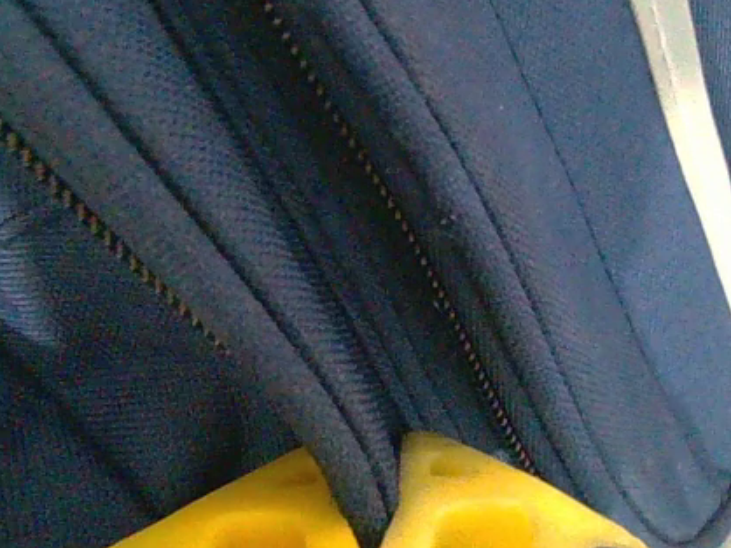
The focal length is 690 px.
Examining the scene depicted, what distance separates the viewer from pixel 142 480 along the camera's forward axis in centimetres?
8.9

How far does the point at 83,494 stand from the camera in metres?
0.085

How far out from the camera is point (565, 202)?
9.5 centimetres

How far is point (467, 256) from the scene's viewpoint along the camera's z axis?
8.0cm

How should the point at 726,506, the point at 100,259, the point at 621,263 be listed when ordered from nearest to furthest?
the point at 100,259 < the point at 621,263 < the point at 726,506

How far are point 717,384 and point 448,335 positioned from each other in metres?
0.068

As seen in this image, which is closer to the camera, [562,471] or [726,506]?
[562,471]

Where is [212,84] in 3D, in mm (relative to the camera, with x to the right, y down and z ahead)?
(-15, -19, 67)

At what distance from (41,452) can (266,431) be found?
2.7 cm

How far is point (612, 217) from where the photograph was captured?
0.105m

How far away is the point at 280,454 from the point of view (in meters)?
0.094

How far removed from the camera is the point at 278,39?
69 mm

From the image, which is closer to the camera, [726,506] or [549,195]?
[549,195]

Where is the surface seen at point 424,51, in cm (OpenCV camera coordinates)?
(0.6, -2.4, 7.2)

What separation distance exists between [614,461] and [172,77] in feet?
0.273

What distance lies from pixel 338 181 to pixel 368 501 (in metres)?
0.034

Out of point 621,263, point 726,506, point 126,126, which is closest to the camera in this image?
point 126,126

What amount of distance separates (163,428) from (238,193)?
0.124 ft

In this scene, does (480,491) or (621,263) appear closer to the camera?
(480,491)

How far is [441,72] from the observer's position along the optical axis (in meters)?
0.074

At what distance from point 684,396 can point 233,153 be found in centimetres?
9.5

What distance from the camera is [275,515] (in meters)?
0.074

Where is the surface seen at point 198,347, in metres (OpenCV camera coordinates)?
(-0.021, 0.009, 0.088)
